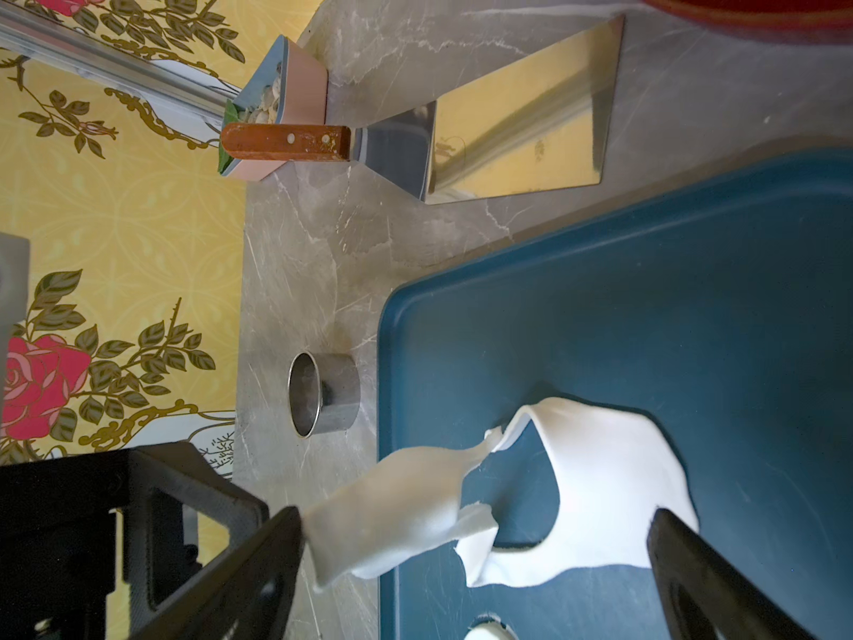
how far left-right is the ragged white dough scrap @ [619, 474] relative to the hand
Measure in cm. 5.8 to the right
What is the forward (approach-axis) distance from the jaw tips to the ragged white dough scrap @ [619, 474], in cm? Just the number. 3.9
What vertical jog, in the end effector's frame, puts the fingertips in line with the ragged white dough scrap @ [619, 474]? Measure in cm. 2.4 down
